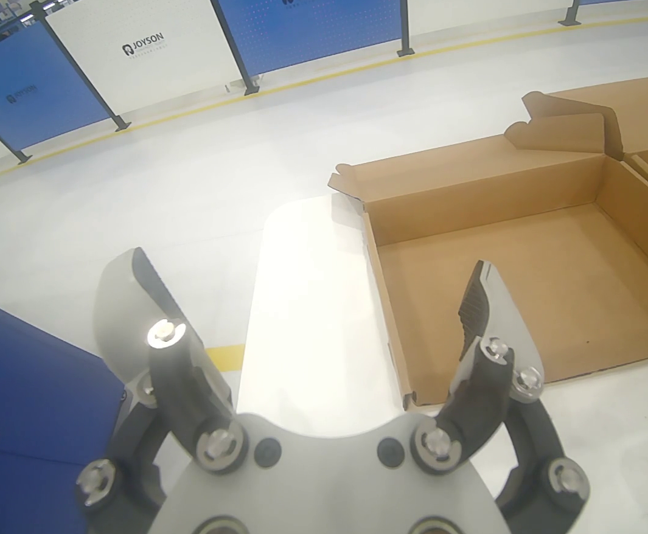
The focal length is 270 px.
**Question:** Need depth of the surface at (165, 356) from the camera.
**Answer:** About 7 cm.

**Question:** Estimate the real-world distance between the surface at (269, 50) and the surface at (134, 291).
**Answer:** About 279 cm.

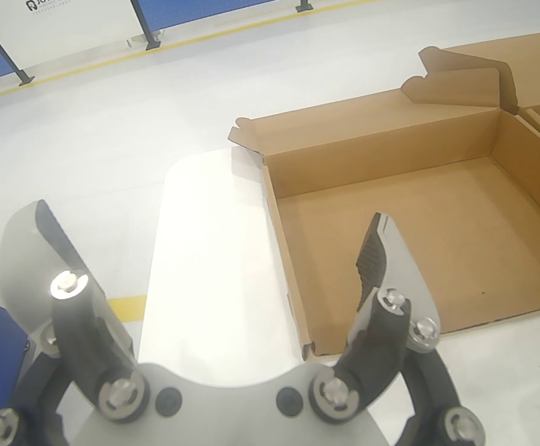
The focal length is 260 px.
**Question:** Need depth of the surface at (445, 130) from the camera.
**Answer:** About 39 cm.

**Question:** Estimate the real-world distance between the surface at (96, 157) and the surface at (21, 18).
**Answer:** About 183 cm.

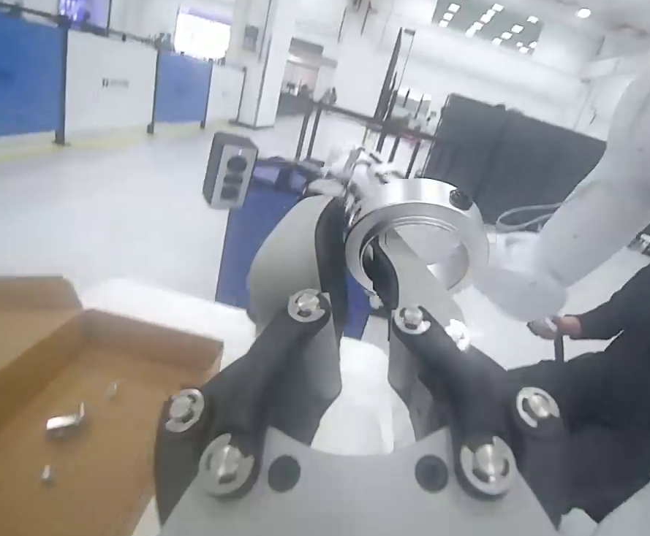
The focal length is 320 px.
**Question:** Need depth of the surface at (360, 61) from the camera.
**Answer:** About 485 cm.

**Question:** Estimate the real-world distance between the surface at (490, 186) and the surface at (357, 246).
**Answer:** About 260 cm.

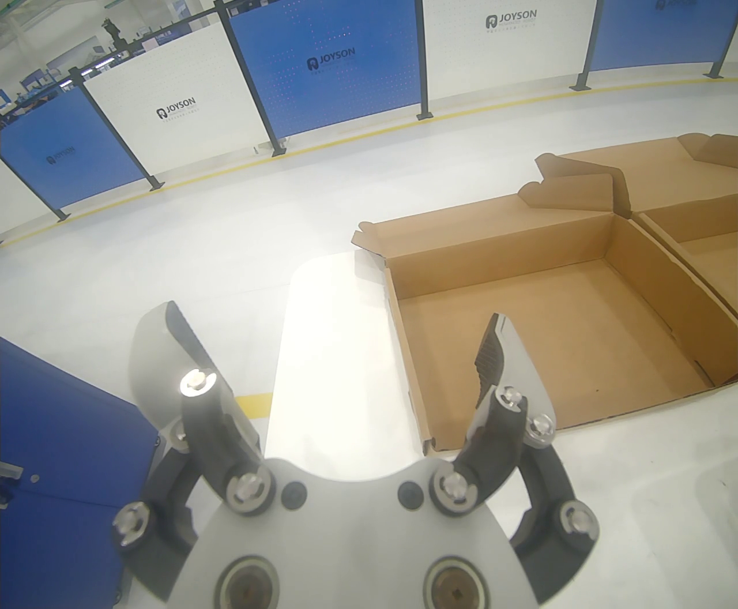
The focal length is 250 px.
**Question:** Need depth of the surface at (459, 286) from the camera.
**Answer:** About 40 cm.

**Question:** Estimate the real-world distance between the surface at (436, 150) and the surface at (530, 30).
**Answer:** About 129 cm.

